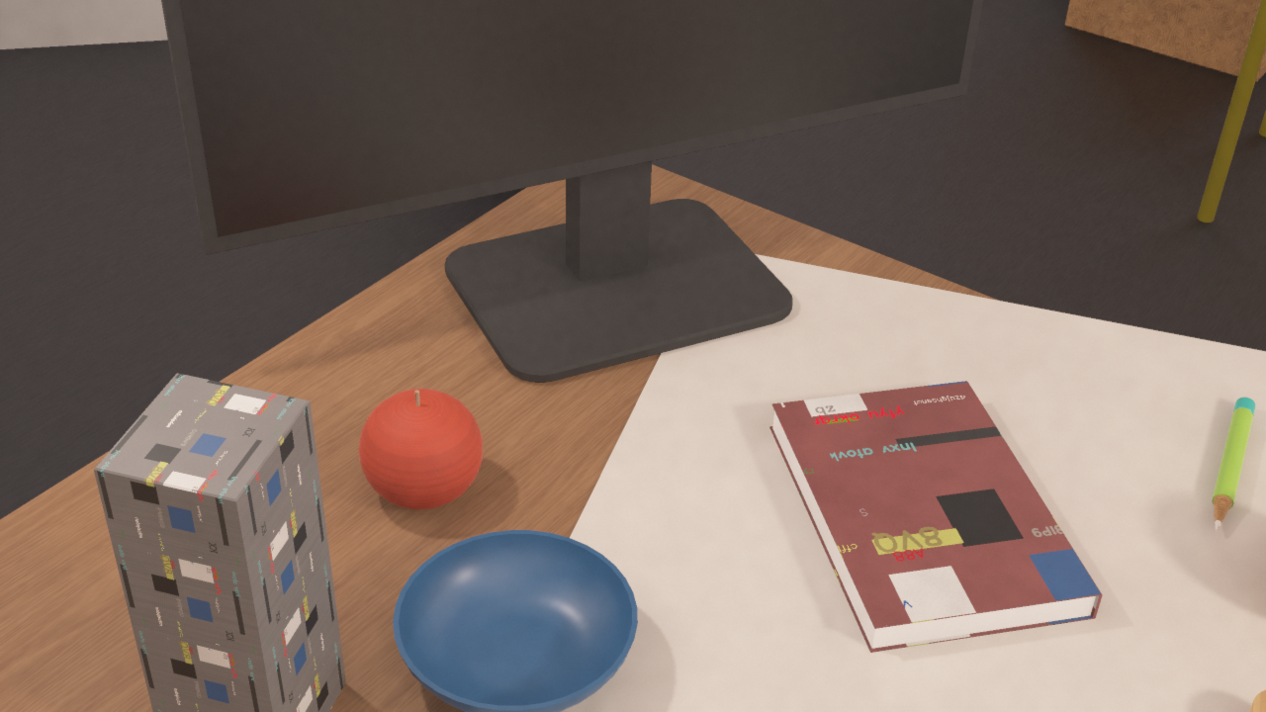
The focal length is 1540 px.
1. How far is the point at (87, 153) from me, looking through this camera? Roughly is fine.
276 cm
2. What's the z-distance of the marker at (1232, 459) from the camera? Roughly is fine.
97 cm
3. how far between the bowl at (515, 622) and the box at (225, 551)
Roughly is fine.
22 cm
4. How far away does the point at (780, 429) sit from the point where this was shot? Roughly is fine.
98 cm
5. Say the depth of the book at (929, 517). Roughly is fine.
91 cm
